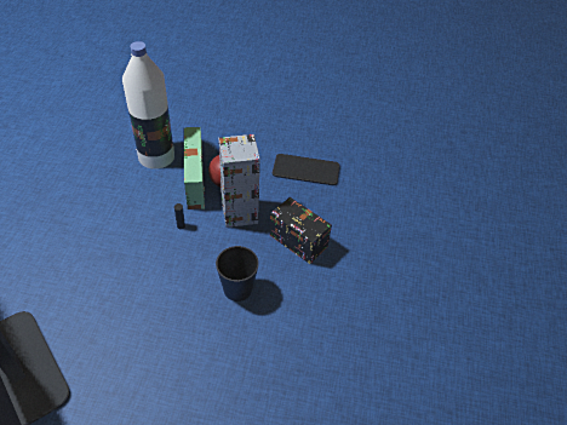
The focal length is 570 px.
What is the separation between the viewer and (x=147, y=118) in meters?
1.24

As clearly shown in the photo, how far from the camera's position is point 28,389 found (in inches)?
39.11

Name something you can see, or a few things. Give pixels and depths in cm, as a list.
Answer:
- bottle [148, 109]: 122.5 cm
- box [299, 230]: 116.7 cm
- cup [236, 269]: 115.7 cm

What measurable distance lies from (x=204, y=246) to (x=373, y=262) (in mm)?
364

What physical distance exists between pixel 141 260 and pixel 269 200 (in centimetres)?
32.2

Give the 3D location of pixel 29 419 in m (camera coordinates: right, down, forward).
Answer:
(-0.435, 0.354, 0.960)

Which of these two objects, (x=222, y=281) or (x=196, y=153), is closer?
(x=222, y=281)

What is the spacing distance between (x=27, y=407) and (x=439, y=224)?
0.91 metres

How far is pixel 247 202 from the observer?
121.0 cm

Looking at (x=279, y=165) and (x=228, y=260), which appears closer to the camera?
(x=228, y=260)

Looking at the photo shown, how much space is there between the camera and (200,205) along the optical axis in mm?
1281

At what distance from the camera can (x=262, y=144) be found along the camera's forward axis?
4.707 feet

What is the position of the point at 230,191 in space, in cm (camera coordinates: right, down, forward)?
(-10.9, -4.3, 117.3)

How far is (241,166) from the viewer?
112.2cm

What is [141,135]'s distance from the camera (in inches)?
50.52

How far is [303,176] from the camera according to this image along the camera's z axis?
1.36m

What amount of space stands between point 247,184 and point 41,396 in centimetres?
54.8

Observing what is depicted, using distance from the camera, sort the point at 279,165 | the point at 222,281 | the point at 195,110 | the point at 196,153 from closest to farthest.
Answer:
the point at 222,281 < the point at 196,153 < the point at 279,165 < the point at 195,110
